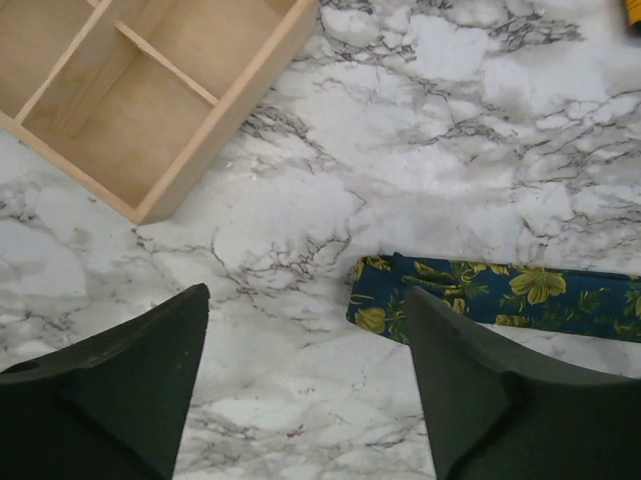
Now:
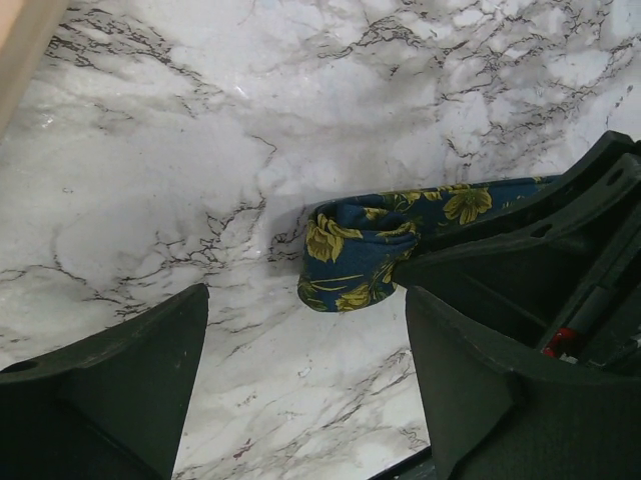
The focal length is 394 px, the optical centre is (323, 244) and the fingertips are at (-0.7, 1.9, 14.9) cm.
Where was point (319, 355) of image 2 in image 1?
[373, 375]
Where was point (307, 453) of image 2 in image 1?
[347, 463]
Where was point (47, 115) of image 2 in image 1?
[230, 161]
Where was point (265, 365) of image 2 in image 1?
[327, 367]
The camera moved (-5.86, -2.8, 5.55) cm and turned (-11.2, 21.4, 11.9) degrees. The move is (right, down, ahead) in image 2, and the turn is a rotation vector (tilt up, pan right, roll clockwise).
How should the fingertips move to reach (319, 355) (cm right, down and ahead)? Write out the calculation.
Match in image 1: (373, 375)
Lens distortion: small
Without the rotation = (373, 375) rotated by (11.2, -21.4, -11.9) degrees = (243, 297)
Shift in x = 243 - 319 = -76 px
Pixels from centre = 243 - 323 = -80 px
Depth = (focal length · move right - pixels from centre · move ahead) / shift = (394 · (-5.86) - (-80) · 5.55) / (-76) = (-2308.84 - (-444)) / (-76) = -1864.84 / (-76) = 24.5 cm
Right of the camera = (x - centre x) · depth / focal length = (319 - 323) · 24.5 / 394 = -0.2 cm
Down from the camera = (y - centre y) · depth / focal length = (355 - 244) · 24.5 / 394 = 6.9 cm
Offset = (right, down, depth) - fingertips = (-0.2, 6.9, 24.5) - (-0.7, 1.9, 14.9) = (0.5, 5.0, 9.6) cm
Between the fingers? no
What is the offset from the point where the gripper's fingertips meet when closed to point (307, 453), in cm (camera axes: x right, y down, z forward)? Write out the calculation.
Match in image 1: (347, 463)
Lens distortion: small
Without the rotation = (347, 463) rotated by (11.2, -21.4, -11.9) degrees = (236, 381)
Shift in y = 381 - 453 = -72 px
Pixels from centre = 381 - 244 = 137 px
Depth = (focal length · move down - pixels from centre · move ahead) / shift = (394 · (-2.8) - 137 · 5.55) / (-72) = (-1103.2 - 760.35) / (-72) = -1863.55 / (-72) = 25.9 cm
Right of the camera = (x - centre x) · depth / focal length = (307 - 323) · 25.9 / 394 = -1.1 cm
Down from the camera = (y - centre y) · depth / focal length = (453 - 244) · 25.9 / 394 = 13.7 cm
Offset = (right, down, depth) - fingertips = (-1.1, 13.7, 25.9) - (-0.7, 1.9, 14.9) = (-0.4, 11.8, 11.0) cm
Between the fingers? no
